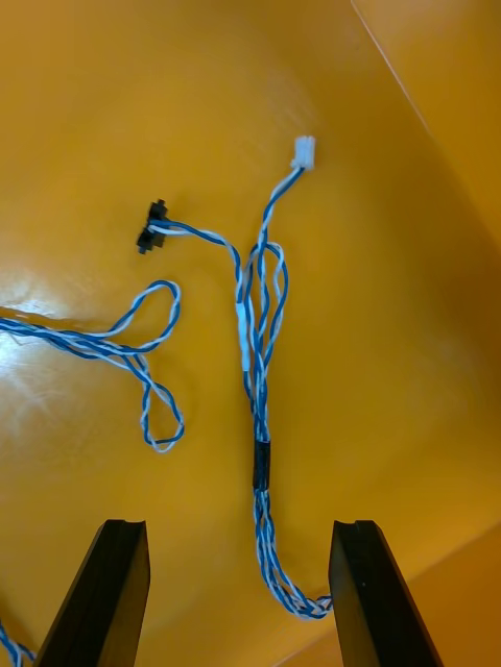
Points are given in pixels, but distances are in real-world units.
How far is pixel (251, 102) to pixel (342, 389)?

9.4 cm

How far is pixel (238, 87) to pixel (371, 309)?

7.8 cm

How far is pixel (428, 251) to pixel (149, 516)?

13.2 cm

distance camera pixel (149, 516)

14.9 cm

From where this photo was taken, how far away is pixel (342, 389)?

14.0 cm

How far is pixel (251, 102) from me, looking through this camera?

11.8 cm

